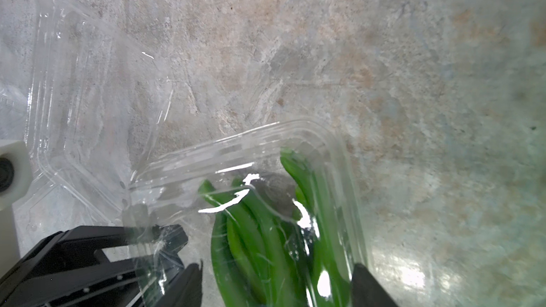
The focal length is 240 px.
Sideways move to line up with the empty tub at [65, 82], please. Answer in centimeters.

Looks like 25.2 centimeters left.

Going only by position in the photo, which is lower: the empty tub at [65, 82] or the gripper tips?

The gripper tips are lower in the photo.

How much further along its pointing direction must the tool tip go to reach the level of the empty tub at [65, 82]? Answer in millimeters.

208 millimeters along the approach axis.

